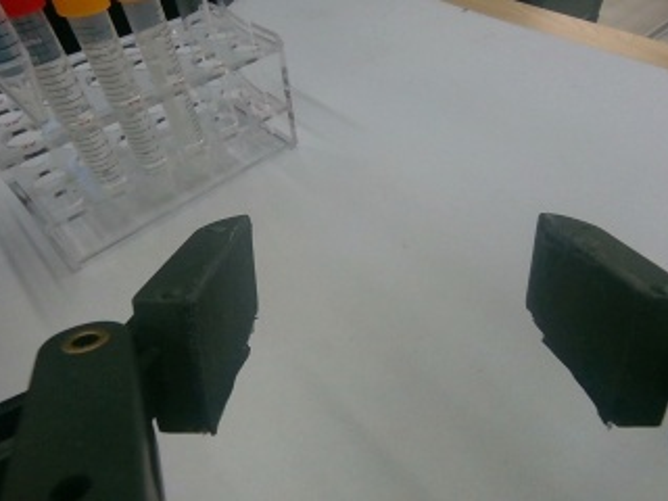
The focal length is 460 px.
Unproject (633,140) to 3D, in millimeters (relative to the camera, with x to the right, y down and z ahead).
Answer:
(198, -73, 288)

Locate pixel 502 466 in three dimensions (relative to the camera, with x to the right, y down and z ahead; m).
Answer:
(0.063, 0.080, 0.165)

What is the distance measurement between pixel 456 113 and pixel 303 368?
22.0cm

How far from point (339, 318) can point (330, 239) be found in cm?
5.2

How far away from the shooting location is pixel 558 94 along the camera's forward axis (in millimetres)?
331

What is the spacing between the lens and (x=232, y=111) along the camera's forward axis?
0.266 m

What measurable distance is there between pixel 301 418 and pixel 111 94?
176mm

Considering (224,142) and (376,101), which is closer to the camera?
(224,142)

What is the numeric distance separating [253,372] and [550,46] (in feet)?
1.207

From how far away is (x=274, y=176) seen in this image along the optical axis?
28.9cm

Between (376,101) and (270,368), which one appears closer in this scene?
(270,368)

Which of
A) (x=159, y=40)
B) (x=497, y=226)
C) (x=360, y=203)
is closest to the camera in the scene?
(x=159, y=40)

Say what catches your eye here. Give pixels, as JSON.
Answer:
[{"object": "clear rack", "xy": [128, 134]}]

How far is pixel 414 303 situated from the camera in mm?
217

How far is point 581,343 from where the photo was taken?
0.271 ft

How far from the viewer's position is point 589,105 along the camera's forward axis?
12.52 inches

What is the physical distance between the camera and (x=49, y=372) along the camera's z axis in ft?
0.209

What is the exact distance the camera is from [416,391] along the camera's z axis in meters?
0.187
